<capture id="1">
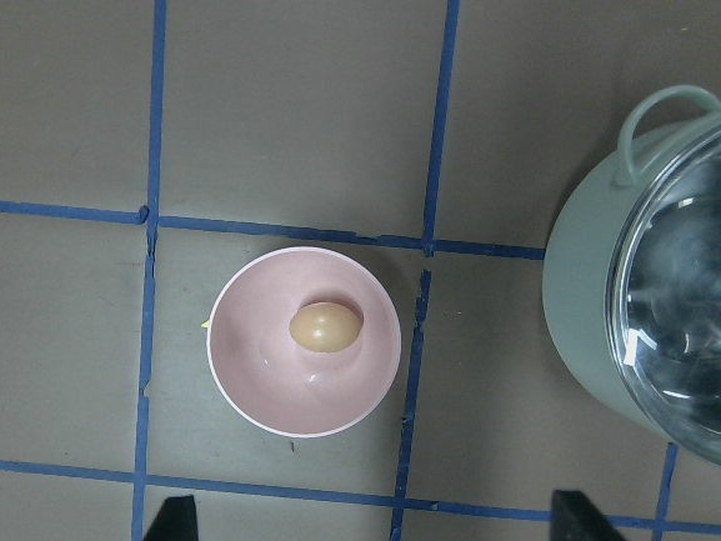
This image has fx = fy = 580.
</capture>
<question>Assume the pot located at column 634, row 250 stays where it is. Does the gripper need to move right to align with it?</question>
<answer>Yes.</answer>
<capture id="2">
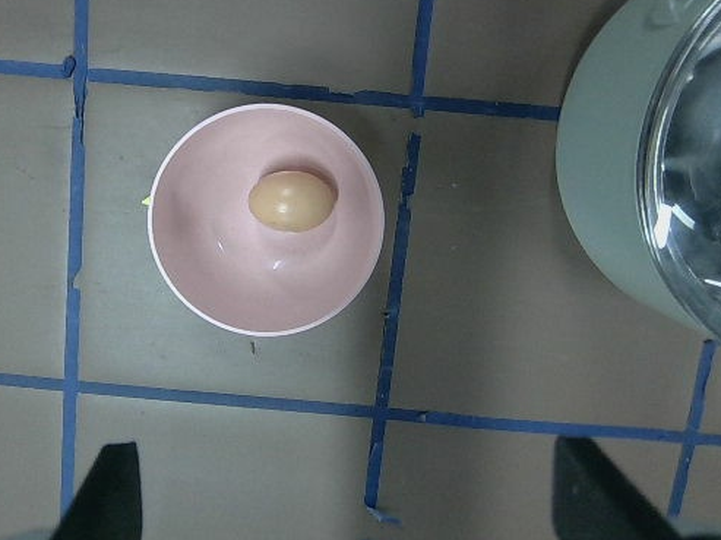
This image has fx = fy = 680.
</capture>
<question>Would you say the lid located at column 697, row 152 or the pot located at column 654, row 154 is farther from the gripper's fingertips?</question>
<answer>The lid.</answer>
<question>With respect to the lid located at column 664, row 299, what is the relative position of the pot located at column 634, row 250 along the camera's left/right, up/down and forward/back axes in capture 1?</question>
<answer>2.8 in left, 1.2 in up, 3.5 in back.</answer>
